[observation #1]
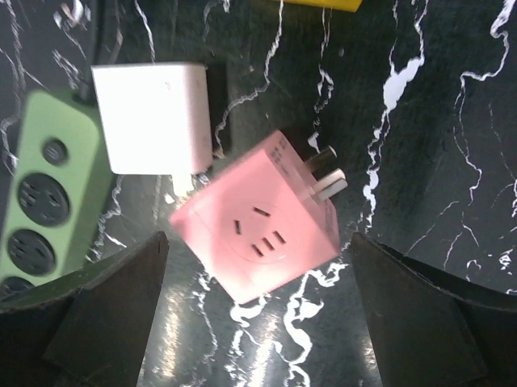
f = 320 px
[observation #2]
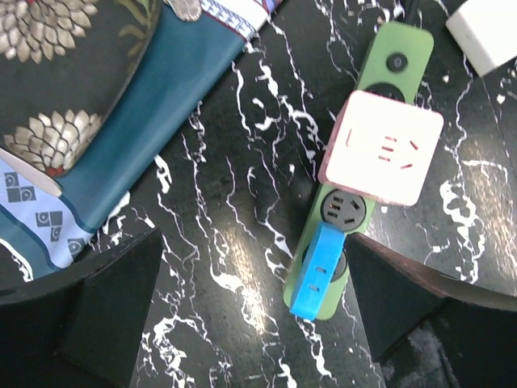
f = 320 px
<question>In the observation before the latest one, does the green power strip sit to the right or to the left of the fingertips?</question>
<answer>left</answer>
